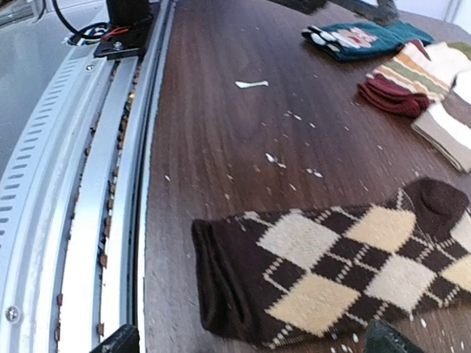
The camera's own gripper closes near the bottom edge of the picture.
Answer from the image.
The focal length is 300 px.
The gripper's remaining advance to be level with the metal rail seen at (73, 195) is 112 mm.
The dark cuff seen at (228, 279) lies roughly 64 mm from the fingertips.
The alignment correction needed for the teal sock seen at (357, 38) in the tool frame is 151 mm to the right and 135 mm up.
